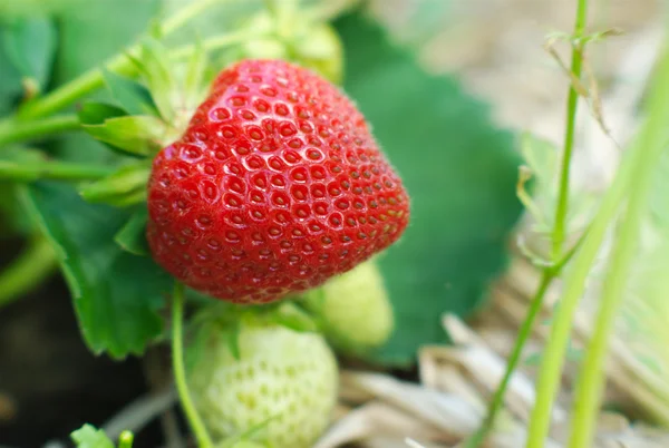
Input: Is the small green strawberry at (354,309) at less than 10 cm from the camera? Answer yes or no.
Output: no
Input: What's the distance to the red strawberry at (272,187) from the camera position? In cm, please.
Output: 14.3 cm
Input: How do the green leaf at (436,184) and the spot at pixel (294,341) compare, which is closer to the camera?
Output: the spot at pixel (294,341)
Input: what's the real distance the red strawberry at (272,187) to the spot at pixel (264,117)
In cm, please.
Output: 0.9 cm
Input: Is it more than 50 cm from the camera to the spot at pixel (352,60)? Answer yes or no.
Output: no
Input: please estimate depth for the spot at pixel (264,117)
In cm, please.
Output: 14.5 cm
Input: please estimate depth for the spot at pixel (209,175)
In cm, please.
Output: 14.3 cm
